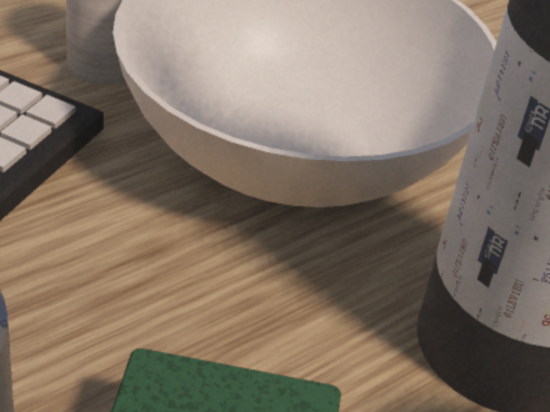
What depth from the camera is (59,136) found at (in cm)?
48.8

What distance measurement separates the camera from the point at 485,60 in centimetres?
50.2

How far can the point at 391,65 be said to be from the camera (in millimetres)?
549

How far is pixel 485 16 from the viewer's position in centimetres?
64.3

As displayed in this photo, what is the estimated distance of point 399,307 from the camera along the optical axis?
0.45m

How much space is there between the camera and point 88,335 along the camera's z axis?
16.54 inches
